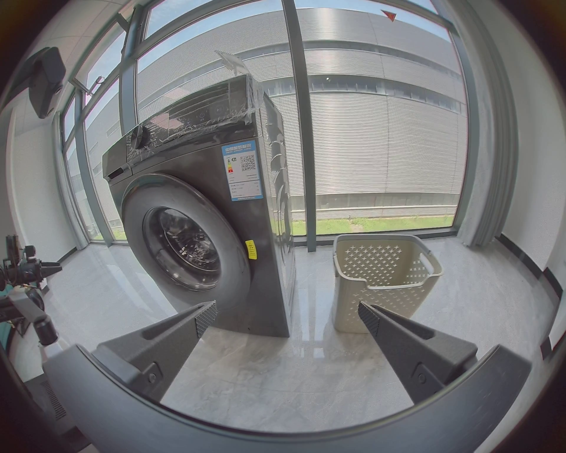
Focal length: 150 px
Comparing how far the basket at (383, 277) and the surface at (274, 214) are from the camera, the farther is the basket at (383, 277).
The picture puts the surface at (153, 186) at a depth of 12.3 in.
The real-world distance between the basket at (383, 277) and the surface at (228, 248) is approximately 27.4 in.
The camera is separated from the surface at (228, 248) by 14.3 in.
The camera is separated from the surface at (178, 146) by 10.0 in.
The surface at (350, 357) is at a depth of 17.5 in.
